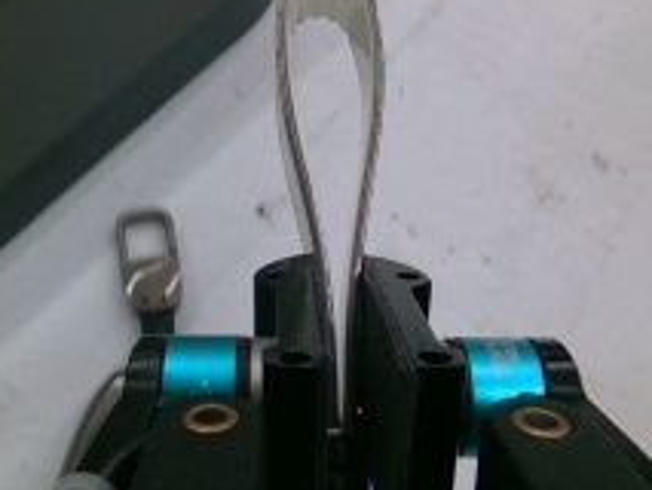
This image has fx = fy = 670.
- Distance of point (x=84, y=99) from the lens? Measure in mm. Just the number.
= 268
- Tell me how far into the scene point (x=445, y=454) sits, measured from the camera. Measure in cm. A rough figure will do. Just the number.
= 8
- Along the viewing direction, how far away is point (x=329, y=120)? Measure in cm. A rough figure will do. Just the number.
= 28
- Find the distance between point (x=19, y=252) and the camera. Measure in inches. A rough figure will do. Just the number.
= 9
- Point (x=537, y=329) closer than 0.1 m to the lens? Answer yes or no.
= no
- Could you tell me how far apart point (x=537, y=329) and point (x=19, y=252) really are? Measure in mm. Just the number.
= 194
